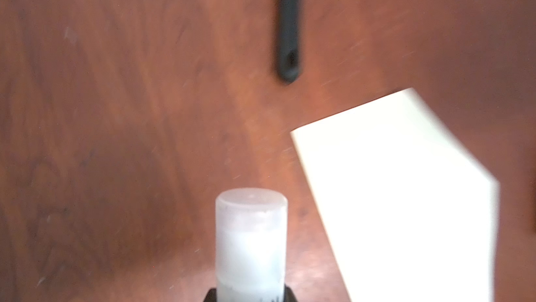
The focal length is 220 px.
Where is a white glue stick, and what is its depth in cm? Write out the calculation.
Pixel: (254, 292)
Opposite edges: (216, 274), (284, 274)
Span in the image = 284 - 216 = 68 px
True span ~ 2.2 cm
Distance from the camera = focal length * true span / span in the image = 220 * 2.2 / 68 = 7.1 cm
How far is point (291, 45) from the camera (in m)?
0.192
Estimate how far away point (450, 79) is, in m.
0.244
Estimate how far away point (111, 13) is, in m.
0.177
